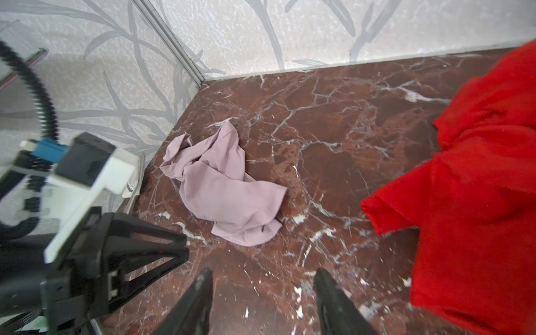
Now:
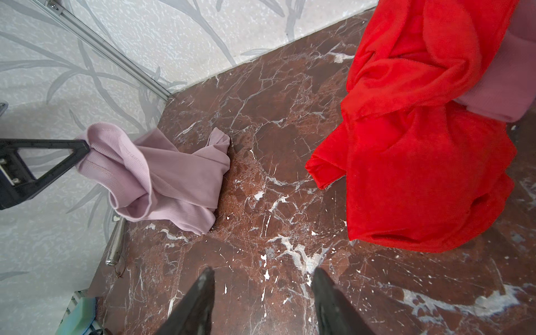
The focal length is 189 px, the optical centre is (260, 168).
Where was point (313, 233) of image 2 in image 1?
[363, 281]
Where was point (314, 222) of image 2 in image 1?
[365, 270]
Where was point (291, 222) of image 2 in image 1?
[337, 261]
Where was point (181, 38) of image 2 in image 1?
[236, 29]
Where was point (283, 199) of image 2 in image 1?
[328, 232]
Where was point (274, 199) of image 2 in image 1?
[318, 229]
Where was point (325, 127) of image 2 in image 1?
[388, 167]
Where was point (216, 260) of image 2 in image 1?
[239, 276]
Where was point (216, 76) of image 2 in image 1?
[261, 76]
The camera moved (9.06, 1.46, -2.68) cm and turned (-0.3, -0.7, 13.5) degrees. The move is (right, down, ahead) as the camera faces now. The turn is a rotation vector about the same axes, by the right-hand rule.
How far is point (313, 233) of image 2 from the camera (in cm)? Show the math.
Same point in image 1: (363, 281)
Lens distortion: small, but non-square pixels can throw off triangulation
Estimated depth ≈ 27.5 cm
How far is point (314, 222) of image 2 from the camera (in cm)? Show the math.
Same point in image 1: (365, 270)
Lens distortion: small, but non-square pixels can throw off triangulation
Estimated depth ≈ 28.0 cm
